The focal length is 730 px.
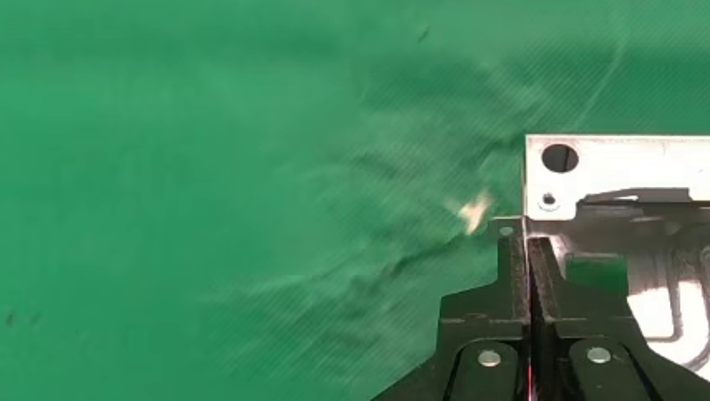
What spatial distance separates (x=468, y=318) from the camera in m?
0.127

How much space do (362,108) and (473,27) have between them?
0.039 meters

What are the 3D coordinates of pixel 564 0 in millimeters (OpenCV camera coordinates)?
(61, -58, 206)

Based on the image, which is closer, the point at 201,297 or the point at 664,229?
the point at 664,229

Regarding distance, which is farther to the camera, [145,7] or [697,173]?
[145,7]

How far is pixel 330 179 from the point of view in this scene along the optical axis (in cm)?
20.6

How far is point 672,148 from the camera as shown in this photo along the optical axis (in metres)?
0.159

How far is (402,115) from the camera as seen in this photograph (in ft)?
0.677

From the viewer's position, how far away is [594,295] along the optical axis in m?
0.128

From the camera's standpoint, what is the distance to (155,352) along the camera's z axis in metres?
0.204

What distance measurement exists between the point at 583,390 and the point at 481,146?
11.2cm

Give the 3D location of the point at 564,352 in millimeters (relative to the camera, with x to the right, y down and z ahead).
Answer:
(34, 25, 114)

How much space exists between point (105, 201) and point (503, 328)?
131 mm

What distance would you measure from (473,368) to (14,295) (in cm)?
14.9

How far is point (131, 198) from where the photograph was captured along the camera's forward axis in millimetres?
212

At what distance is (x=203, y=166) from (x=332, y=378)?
0.068m

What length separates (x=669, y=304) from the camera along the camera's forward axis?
15.8cm

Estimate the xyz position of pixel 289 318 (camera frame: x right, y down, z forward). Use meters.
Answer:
(-0.017, 0.032, 0.201)

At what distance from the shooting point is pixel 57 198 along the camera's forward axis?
215 millimetres

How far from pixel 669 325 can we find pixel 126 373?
14.1cm

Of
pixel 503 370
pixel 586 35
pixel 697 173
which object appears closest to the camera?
pixel 503 370

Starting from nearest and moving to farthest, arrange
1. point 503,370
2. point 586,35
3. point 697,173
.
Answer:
point 503,370 < point 697,173 < point 586,35
